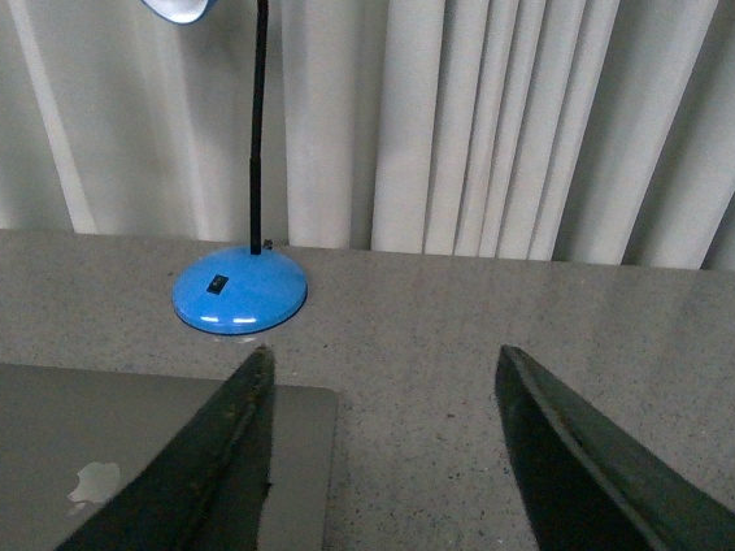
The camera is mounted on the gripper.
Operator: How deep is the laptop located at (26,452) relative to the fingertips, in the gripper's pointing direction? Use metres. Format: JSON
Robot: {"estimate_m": 0.17}
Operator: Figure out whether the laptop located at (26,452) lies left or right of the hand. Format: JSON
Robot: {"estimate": "left"}
